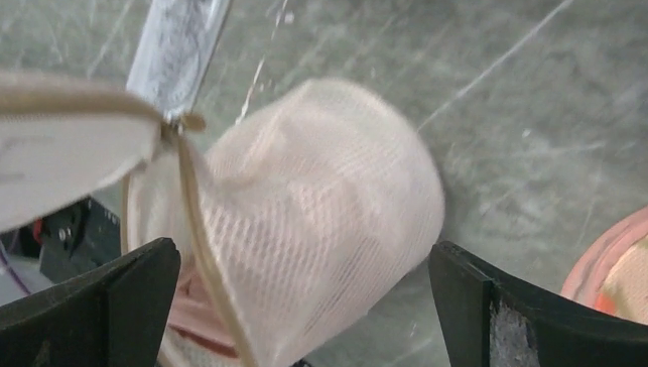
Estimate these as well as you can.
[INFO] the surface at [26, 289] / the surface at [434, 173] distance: 0.522 meters
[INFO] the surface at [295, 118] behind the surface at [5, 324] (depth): 0.194 meters
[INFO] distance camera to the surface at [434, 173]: 0.291 meters
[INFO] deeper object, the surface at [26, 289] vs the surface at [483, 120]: the surface at [26, 289]
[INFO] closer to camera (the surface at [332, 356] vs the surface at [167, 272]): the surface at [167, 272]
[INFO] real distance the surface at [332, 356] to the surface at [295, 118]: 0.213 meters
